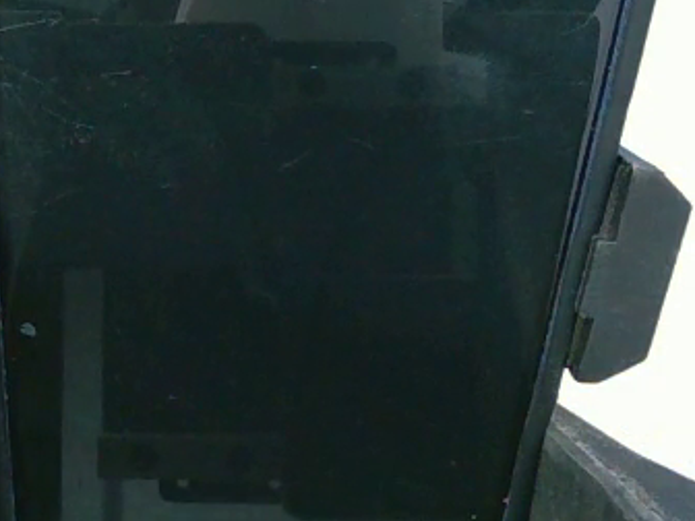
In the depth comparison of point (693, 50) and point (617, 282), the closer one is point (617, 282).
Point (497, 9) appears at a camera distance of 9.8 cm.
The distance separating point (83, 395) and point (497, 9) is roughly 6.8 cm.
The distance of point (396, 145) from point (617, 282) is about 3.3 cm.
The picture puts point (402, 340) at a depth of 11.2 cm.
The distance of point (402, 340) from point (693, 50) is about 36.0 cm.
